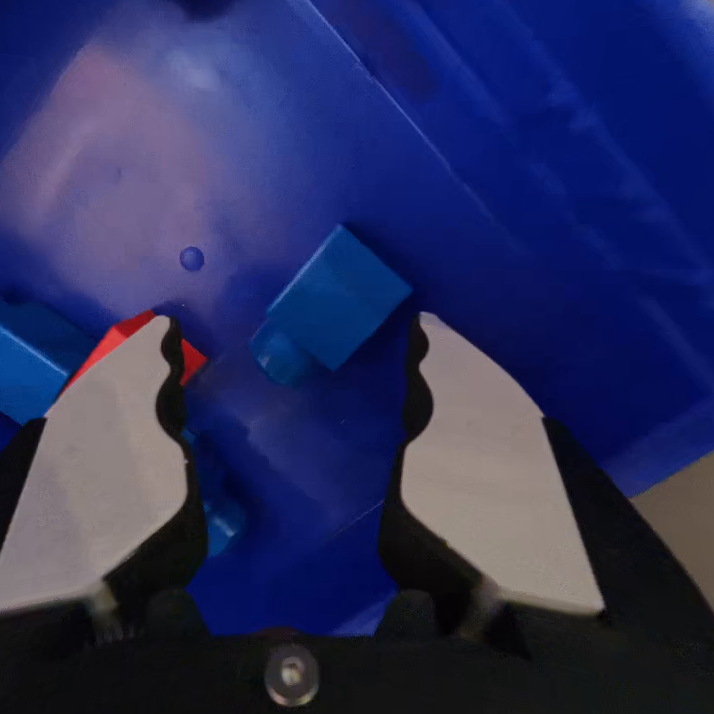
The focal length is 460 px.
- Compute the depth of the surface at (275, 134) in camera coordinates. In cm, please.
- 16.1 cm
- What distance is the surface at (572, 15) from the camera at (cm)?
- 7.8 cm
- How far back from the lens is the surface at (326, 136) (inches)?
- 6.4 in
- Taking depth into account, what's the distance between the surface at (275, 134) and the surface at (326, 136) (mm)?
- 18 mm
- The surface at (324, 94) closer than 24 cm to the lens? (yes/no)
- yes
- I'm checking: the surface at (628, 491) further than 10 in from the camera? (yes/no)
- no
